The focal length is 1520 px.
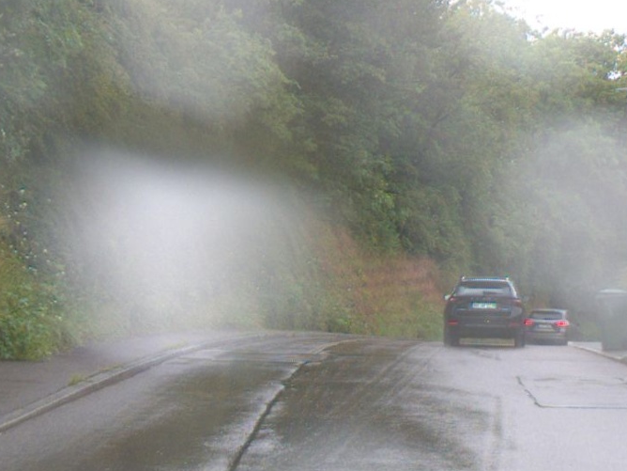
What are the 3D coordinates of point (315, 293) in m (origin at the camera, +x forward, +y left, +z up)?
(50.71, -0.09, -1.87)

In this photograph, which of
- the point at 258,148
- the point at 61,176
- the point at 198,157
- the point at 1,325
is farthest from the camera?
the point at 258,148

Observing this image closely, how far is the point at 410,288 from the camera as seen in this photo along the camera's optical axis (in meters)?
67.3

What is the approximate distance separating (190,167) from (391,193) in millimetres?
32079

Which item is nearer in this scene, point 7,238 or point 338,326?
point 7,238

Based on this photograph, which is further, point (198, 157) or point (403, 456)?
point (198, 157)

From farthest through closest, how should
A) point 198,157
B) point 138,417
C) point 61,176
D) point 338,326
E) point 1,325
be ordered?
point 338,326
point 198,157
point 61,176
point 1,325
point 138,417

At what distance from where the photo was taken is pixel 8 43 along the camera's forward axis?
20.9 meters

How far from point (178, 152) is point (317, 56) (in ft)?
71.6

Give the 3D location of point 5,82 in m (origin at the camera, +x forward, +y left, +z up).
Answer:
(21.22, 4.29, 2.03)

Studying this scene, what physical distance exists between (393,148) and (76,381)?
54.6 metres

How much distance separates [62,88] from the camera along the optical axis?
2550 cm

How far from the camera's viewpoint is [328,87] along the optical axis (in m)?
56.9

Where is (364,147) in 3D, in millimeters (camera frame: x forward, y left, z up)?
(63580, -2148, 3542)

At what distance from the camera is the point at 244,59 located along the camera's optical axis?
46659mm

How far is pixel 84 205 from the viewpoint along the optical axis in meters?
28.5

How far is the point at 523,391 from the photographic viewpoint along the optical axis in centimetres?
1787

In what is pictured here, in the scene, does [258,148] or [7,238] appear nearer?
[7,238]

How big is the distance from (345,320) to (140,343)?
29.9 meters

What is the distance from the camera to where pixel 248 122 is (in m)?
47.2

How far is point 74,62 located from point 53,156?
163cm

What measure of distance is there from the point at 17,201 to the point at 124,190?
677cm

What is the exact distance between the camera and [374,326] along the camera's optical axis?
58022 mm
